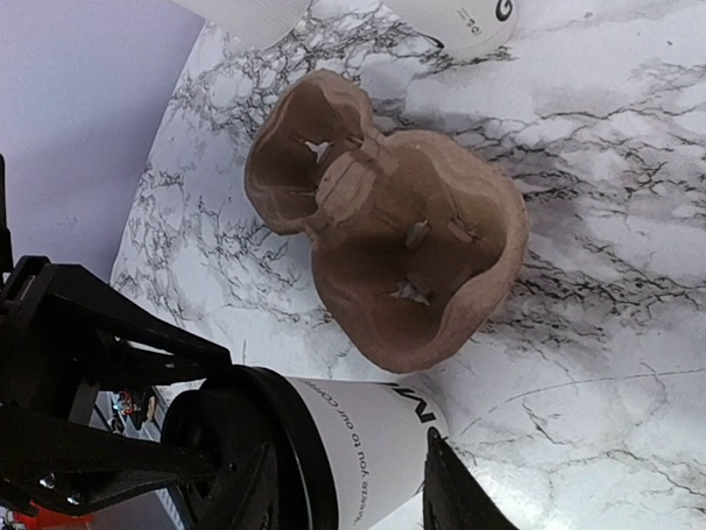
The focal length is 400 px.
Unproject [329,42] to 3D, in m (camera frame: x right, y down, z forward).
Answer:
(-0.021, -0.198, 0.322)

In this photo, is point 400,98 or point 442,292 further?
point 400,98

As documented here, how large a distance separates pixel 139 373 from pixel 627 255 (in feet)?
0.752

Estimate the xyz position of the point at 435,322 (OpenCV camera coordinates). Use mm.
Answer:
(44, 30, 210)

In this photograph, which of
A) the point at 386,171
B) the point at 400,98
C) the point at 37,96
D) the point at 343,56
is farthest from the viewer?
the point at 37,96

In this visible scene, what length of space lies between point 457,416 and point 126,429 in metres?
0.478

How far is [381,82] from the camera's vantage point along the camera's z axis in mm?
271

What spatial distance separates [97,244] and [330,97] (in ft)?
1.831

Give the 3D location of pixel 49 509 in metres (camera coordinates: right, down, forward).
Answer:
(-0.121, 0.099, 0.109)

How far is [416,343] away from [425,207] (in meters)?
0.080

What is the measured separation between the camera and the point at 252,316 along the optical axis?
1.045 ft

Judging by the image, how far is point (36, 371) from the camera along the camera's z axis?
0.115 metres

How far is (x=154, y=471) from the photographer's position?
0.110 m

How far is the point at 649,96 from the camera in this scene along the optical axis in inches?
6.01

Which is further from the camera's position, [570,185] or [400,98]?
[400,98]

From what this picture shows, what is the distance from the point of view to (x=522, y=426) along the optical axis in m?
0.173

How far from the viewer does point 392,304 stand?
0.205 m

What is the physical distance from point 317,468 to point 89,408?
0.123 metres

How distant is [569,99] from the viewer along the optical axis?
182 millimetres

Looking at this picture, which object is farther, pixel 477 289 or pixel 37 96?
pixel 37 96

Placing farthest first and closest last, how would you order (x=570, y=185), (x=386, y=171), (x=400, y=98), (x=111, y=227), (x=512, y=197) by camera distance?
(x=111, y=227) → (x=400, y=98) → (x=386, y=171) → (x=570, y=185) → (x=512, y=197)

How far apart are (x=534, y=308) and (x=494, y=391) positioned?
0.046 meters

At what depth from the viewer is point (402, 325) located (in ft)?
0.653
